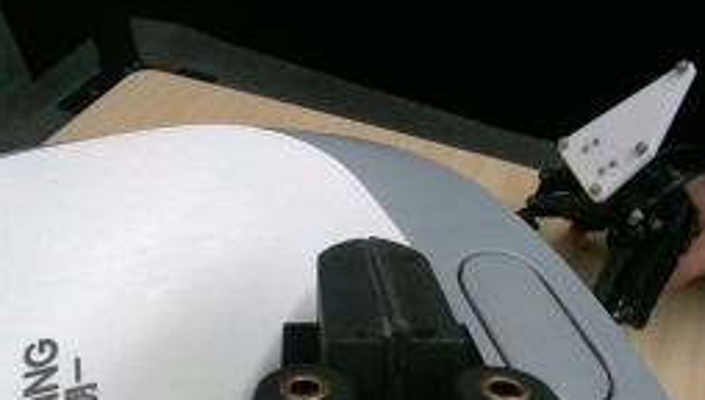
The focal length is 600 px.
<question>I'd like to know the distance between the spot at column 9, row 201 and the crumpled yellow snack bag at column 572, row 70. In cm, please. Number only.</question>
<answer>Not in view</answer>
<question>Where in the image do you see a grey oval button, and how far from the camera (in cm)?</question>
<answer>column 534, row 326, 12.2 centimetres</answer>
